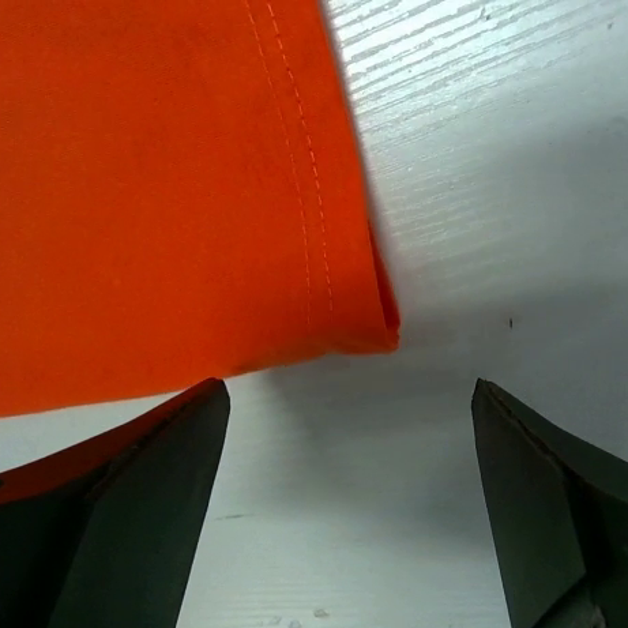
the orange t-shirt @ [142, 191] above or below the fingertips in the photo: above
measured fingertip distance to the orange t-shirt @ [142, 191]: 3 in
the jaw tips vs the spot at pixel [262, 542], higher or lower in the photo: higher
